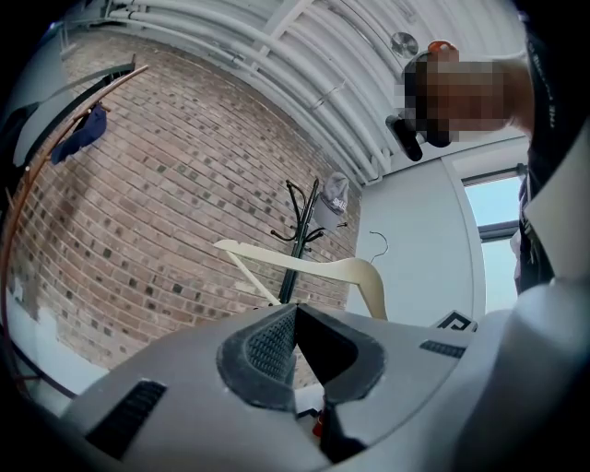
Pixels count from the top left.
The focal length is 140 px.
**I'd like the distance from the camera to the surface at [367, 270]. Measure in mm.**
about 208 millimetres

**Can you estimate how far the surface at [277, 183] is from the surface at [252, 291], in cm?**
about 70.0 centimetres

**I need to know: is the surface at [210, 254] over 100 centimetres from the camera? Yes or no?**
no

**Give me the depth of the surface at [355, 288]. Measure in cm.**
about 125.9 centimetres

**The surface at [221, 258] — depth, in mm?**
about 649 millimetres

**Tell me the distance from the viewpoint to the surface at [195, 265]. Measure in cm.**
about 56.7 centimetres

